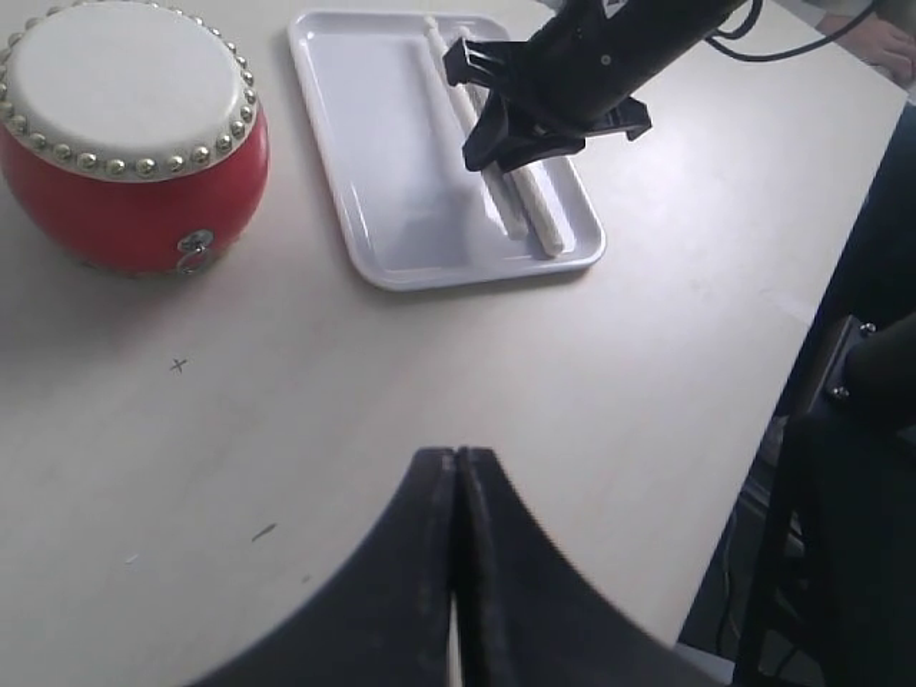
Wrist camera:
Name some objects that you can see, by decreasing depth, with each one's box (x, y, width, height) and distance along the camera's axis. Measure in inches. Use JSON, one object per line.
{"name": "white tray", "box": [289, 11, 316, 280], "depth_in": 20.8}
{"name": "white drumstick", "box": [425, 17, 103, 222], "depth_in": 20.4}
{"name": "white drumstick", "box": [459, 26, 106, 230], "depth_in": 20.2}
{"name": "red drum", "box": [0, 0, 269, 275], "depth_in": 13.3}

